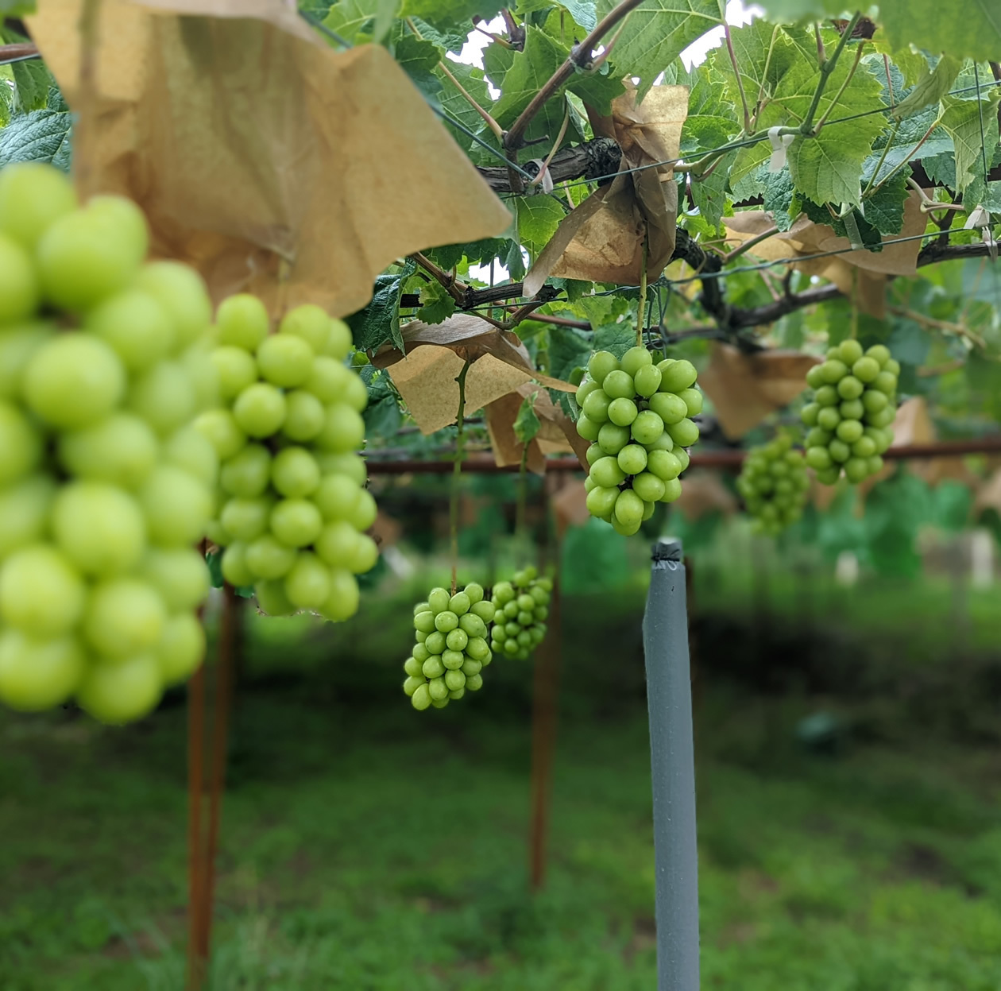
Prompt: distance camera the green leaf at <792, 104>
Response: 127.0 cm

Prompt: Estimate the real-world distance between the weathered paper bag at <624, 200> and the green leaf at <792, 104>.
Response: 24.5 cm

Prompt: Taking depth into account, what's the distance between the wooden support stake at <543, 737> and the green grape bunch at <288, 458>?
Response: 238.7 cm

Prompt: What's the z-distance of the weathered paper bag at <624, 200> from the camera?
Response: 115.7 cm

